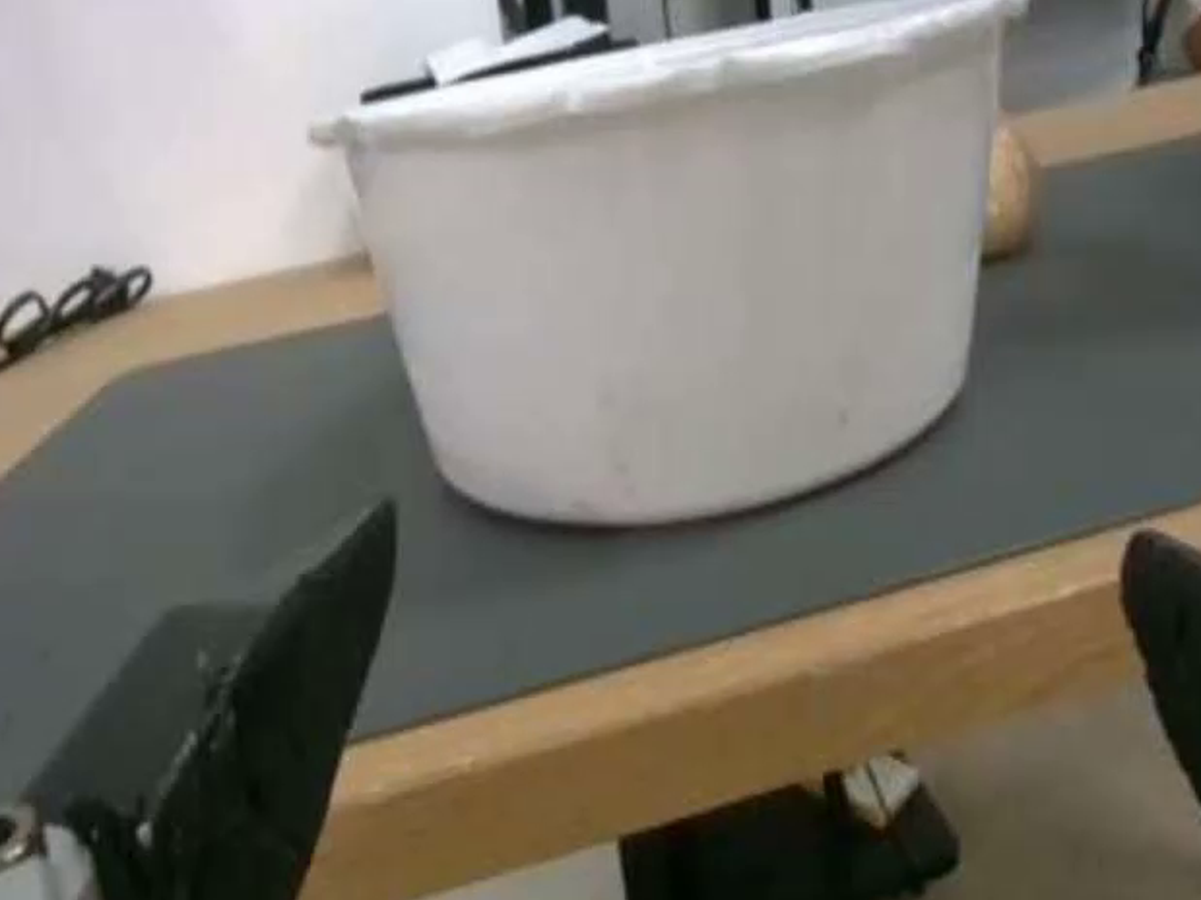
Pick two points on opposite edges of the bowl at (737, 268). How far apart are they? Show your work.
Physical span ≈ 18.1 cm
Opposite edges: (395, 332), (982, 224)
Span in the image = √((982 − 395)² + (332 − 224)²) = 597 px
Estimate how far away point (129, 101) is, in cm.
73.8
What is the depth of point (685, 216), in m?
0.239
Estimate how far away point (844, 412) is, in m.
0.279
